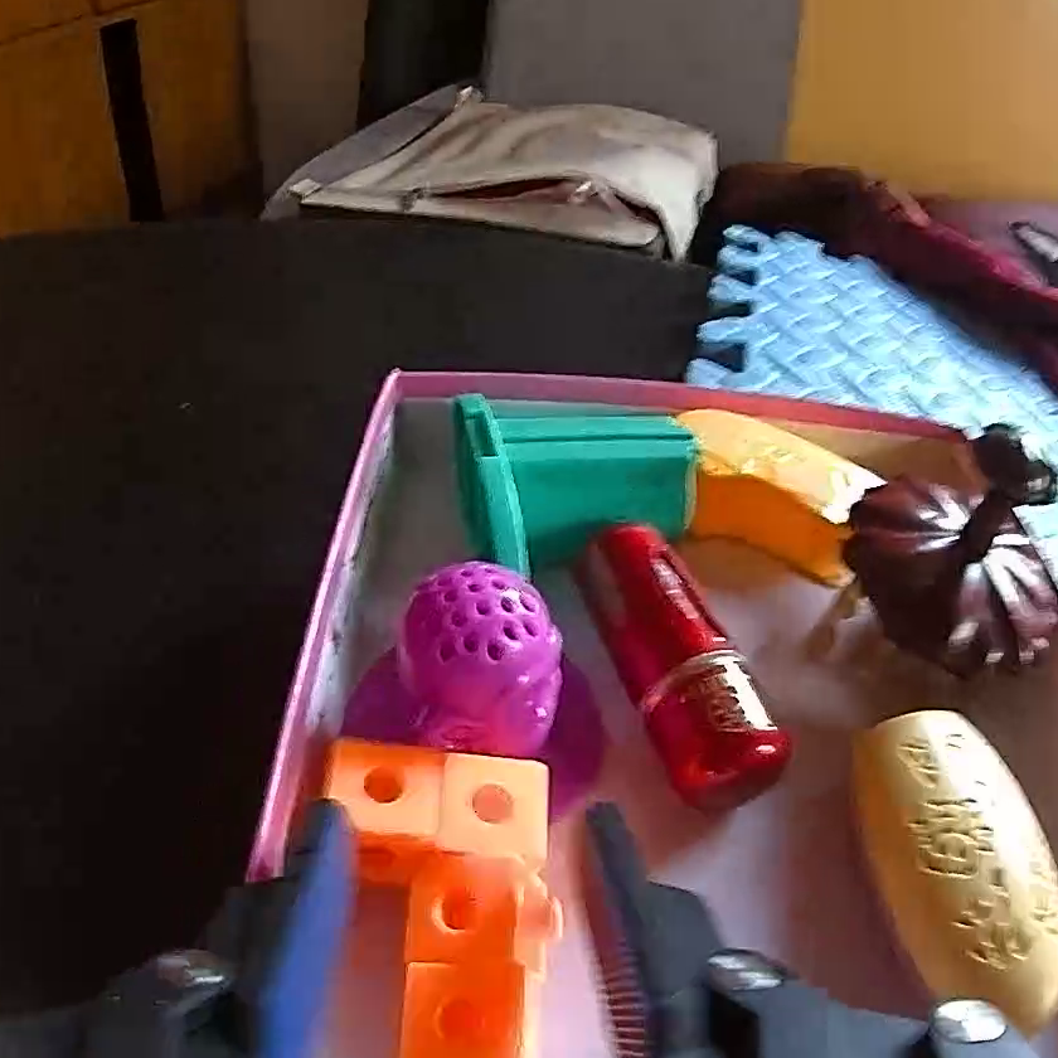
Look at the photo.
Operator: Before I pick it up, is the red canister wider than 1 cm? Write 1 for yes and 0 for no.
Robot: 1
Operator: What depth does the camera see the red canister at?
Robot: 15.4 cm
